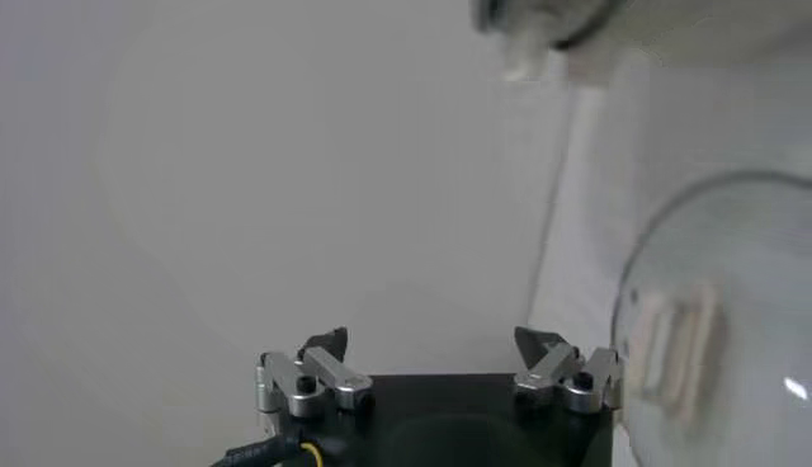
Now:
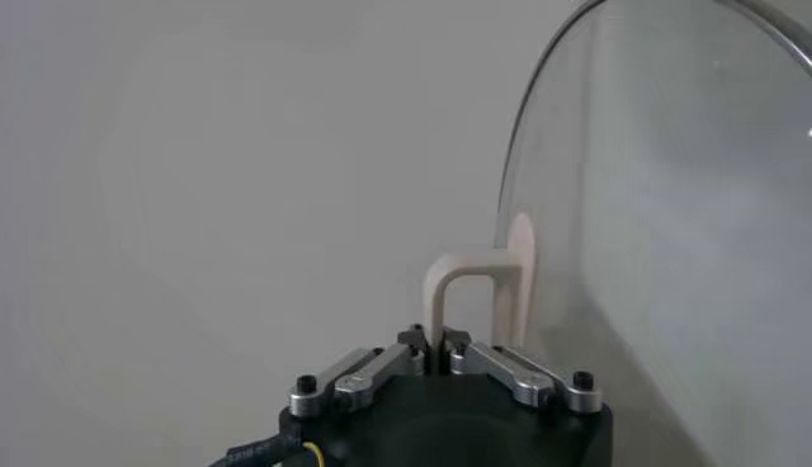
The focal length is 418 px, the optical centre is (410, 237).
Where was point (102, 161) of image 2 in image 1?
[154, 154]
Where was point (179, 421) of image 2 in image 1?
[128, 409]
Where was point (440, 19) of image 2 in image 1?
[471, 127]
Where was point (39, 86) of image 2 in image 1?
[125, 80]
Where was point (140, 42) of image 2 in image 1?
[229, 72]
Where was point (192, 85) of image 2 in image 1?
[260, 117]
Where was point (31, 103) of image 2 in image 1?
[110, 90]
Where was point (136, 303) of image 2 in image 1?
[133, 285]
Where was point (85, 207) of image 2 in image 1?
[121, 188]
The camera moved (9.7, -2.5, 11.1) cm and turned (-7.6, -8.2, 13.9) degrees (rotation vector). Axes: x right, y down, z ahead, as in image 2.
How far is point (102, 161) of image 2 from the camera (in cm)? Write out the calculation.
Match in image 1: (154, 154)
Lens distortion: small
With the camera's turn undone = (154, 154) rotated by (7.6, 8.2, -13.9) degrees = (207, 158)
Disparity in x = 207 − 102 = 105 px
Pixels from centre = 207 − 410 = -203 px
Depth = (focal length × move right − pixels from centre × move ahead) ÷ disparity = (418 × 9.7 − (-203) × 11.1) ÷ 105 = (4054.6 − (-2253.3)) ÷ 105 = 6307.9 ÷ 105 = 60.1 cm
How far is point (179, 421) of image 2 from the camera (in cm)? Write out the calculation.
Match in image 1: (128, 409)
Lens distortion: small
With the camera's turn undone = (128, 409) rotated by (7.6, 8.2, -13.9) degrees = (255, 386)
Disparity in x = 255 − 179 = 76 px
Pixels from centre = 255 − 410 = -155 px
Depth = (focal length × move right − pixels from centre × move ahead) ÷ disparity = (418 × 9.7 − (-155) × 11.1) ÷ 76 = (4054.6 − (-1720.5)) ÷ 76 = 5775.1 ÷ 76 = 76.0 cm
